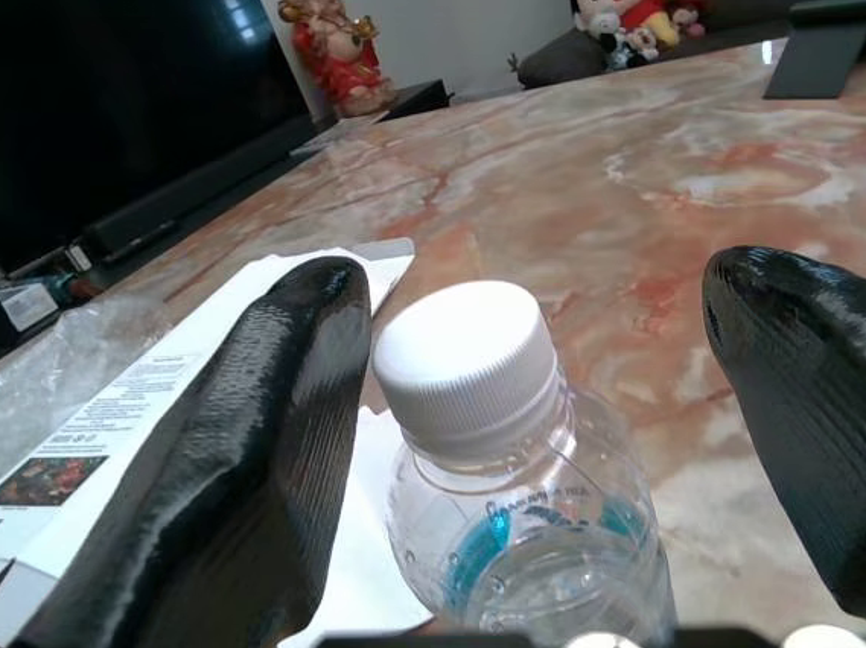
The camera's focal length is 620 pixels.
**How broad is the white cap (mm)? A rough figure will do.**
roughly 26 millimetres

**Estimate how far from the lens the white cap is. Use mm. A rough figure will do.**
roughly 86 millimetres

